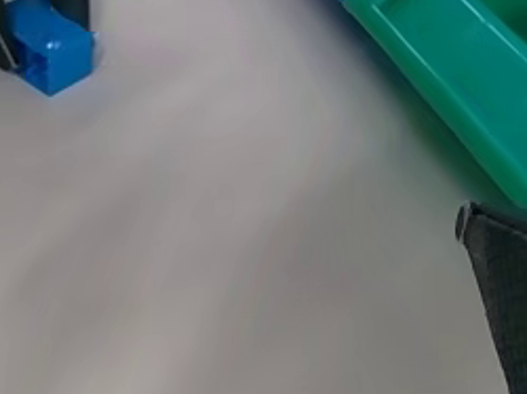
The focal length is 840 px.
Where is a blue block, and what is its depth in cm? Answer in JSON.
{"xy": [55, 45], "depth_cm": 24.6}
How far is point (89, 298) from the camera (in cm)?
19.7
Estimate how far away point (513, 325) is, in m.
0.09
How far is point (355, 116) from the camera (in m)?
0.26
